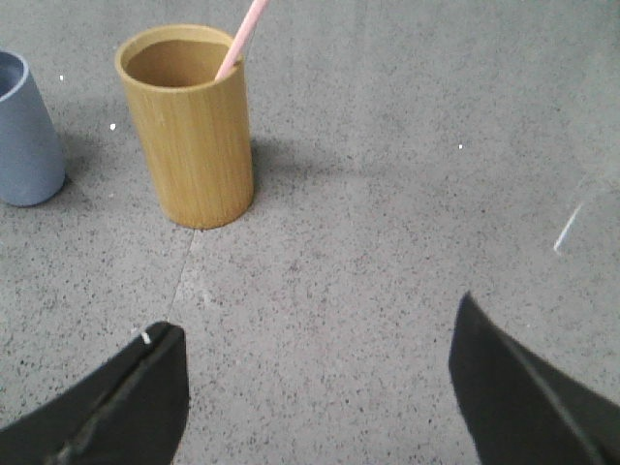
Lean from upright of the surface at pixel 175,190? 0 degrees
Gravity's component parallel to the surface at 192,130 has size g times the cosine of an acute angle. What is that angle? 0 degrees
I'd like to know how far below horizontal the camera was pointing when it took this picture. 51 degrees
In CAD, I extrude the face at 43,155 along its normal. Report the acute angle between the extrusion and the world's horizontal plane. 7 degrees
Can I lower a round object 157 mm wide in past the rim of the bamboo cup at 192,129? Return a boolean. false
